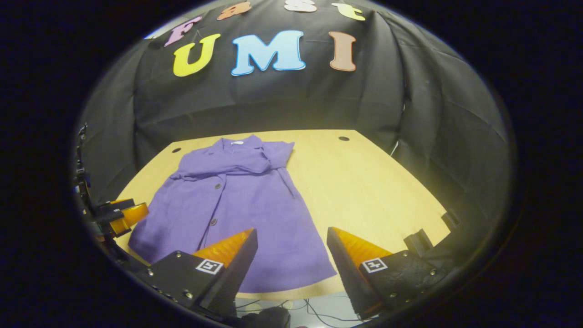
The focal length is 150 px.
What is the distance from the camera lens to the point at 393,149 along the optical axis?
0.704 m

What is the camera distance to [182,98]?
0.535 meters

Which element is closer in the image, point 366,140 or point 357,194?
point 357,194

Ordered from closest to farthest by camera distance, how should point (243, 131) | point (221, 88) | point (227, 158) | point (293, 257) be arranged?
point (293, 257) < point (227, 158) < point (221, 88) < point (243, 131)

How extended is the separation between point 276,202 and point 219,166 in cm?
20.8

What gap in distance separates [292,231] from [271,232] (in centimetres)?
3.7

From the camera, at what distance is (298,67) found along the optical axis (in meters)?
0.520

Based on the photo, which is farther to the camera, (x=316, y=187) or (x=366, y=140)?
(x=366, y=140)

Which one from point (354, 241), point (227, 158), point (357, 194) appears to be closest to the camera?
point (354, 241)

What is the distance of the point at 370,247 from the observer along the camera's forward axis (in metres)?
0.090

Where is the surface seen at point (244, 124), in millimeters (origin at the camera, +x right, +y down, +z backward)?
(-246, -253, -693)

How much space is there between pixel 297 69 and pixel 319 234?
71.0 centimetres

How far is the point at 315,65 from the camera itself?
52.3 centimetres

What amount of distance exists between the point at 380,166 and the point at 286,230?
15.12 inches

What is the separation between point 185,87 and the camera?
0.500 m

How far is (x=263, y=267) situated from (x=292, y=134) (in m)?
0.631

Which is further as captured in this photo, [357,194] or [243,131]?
[243,131]

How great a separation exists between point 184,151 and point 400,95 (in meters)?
1.137

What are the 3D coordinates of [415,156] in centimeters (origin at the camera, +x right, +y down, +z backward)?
(61.5, -6.1, -53.6)

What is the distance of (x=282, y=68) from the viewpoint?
1.705 ft

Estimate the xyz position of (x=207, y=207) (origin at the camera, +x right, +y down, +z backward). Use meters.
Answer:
(-0.185, 0.097, -0.268)

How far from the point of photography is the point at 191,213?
0.248 meters

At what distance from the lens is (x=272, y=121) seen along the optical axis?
2.306 feet
